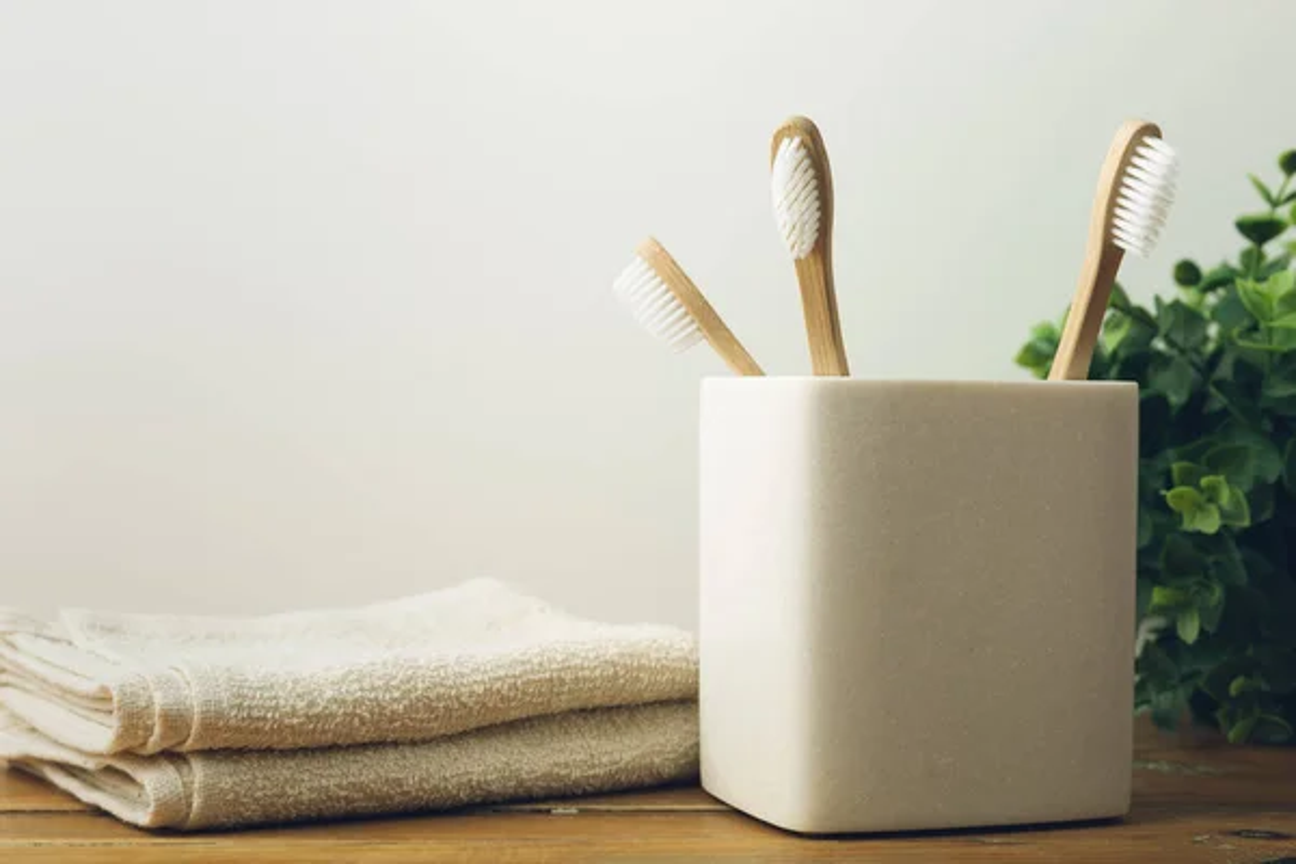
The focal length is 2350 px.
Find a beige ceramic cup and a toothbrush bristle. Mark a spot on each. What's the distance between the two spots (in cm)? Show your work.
Beige ceramic cup: pixel (916, 599), depth ≈ 54.5 cm
Toothbrush bristle: pixel (1145, 197), depth ≈ 55.3 cm
Gap across the image ≈ 10.9 cm
Depth gap = 55.3 − 54.5 = 0.8 cm
Straight-line distance = √(gap across the image² + depth gap²) = √(10.9² + 0.8²) = 10.9 cm
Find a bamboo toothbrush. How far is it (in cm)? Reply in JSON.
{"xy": [1117, 234], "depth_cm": 56.2}
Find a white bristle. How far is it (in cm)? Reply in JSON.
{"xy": [795, 197], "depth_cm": 53.6}
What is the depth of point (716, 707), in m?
0.586
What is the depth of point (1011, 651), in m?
0.554
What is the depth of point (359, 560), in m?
0.771
